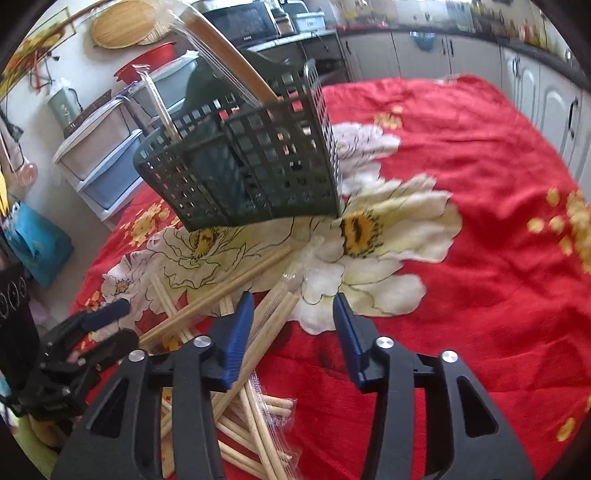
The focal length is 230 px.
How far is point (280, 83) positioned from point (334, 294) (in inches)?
7.05

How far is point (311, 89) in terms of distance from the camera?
11.4 centimetres

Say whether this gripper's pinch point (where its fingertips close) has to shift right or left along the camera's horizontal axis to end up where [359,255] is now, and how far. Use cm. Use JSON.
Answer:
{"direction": "right", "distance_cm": 4.6}

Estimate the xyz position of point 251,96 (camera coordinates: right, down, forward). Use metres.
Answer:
(-0.026, -0.091, 0.119)

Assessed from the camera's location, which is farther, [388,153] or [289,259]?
[388,153]

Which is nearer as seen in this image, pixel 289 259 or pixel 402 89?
pixel 289 259

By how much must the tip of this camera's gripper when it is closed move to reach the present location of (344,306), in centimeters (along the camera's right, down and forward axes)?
(2.3, -0.6, -2.6)

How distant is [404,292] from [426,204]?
7.1 cm

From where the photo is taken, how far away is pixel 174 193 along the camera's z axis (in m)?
0.20

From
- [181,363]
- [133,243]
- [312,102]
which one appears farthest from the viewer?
[133,243]

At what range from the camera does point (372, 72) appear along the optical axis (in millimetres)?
1354

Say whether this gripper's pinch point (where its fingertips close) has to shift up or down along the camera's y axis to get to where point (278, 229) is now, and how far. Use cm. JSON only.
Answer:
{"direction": "up", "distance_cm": 4.8}

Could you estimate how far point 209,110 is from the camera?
0.631 ft

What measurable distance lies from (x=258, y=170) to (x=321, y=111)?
64 millimetres

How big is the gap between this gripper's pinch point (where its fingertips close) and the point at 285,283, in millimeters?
30

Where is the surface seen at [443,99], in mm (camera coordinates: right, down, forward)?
(250, -240, 258)

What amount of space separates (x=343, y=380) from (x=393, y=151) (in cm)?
21.7

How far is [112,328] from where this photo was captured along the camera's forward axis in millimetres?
192

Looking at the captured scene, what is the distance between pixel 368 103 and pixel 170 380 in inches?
16.18

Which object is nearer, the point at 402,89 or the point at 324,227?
the point at 324,227

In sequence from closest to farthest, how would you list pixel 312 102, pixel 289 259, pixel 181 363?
1. pixel 181 363
2. pixel 312 102
3. pixel 289 259

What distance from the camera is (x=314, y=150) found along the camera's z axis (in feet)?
0.47

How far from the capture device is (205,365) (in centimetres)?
6.8

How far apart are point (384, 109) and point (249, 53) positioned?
8.85 inches

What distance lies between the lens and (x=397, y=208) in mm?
155

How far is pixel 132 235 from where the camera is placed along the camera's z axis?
31.2cm

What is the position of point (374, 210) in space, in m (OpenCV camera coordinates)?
(0.061, -0.025, 0.161)
